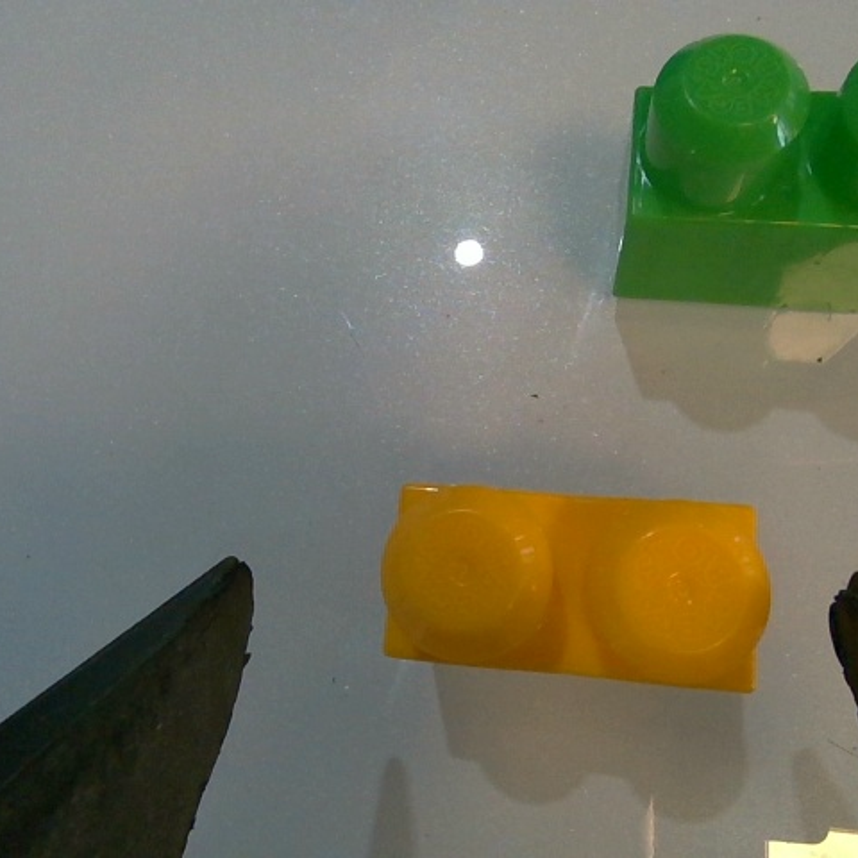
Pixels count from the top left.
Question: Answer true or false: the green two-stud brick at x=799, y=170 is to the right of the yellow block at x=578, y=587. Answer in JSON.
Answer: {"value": "true"}

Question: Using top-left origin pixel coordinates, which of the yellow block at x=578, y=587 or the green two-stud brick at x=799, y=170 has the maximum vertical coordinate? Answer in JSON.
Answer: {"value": "the yellow block"}

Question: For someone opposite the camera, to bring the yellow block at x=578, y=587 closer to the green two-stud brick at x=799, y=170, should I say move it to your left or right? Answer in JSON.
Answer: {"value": "left"}

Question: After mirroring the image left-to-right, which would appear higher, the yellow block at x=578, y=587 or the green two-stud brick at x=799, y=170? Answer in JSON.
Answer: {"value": "the green two-stud brick"}

